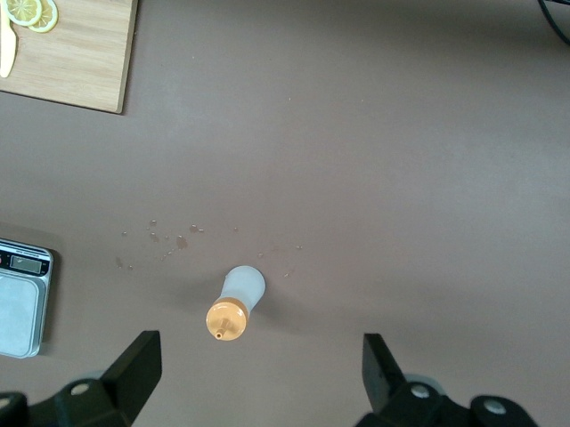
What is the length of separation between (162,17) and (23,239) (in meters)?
0.464

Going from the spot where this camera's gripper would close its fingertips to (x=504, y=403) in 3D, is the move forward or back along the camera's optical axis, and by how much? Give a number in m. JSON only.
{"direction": "back", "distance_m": 0.069}

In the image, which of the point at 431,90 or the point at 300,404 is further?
the point at 300,404

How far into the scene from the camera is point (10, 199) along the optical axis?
24.07 inches

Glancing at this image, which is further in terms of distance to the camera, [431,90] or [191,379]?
[191,379]

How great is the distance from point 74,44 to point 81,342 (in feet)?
1.721

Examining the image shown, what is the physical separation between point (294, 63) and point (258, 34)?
0.249 feet

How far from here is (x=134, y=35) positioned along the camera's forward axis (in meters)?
0.572

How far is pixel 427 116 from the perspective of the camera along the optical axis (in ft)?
1.851

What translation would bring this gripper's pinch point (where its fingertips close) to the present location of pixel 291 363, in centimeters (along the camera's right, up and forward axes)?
(1.9, -20.8, 45.5)

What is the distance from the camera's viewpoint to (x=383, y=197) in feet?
1.908

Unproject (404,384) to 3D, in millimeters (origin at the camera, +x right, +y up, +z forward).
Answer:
(38, -56, 112)

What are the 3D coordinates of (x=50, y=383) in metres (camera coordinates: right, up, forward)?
(-0.447, -0.319, 0.645)

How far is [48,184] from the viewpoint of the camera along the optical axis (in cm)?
60.6

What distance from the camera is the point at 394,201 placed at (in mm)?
581

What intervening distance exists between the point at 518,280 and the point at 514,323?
76 millimetres

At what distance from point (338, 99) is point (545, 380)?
23.90 inches

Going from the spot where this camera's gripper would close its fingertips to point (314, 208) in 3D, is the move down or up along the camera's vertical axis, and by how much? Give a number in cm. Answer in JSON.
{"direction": "up", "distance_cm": 7.1}

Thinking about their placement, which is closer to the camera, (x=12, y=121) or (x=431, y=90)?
(x=431, y=90)

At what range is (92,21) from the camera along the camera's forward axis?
0.559 m

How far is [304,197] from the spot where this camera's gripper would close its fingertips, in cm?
43.5

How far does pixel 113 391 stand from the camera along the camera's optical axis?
114mm

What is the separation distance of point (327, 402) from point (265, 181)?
414 mm

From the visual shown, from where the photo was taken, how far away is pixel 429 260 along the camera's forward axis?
58.8cm

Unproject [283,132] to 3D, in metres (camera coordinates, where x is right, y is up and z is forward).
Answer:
(-0.006, 0.139, 0.578)
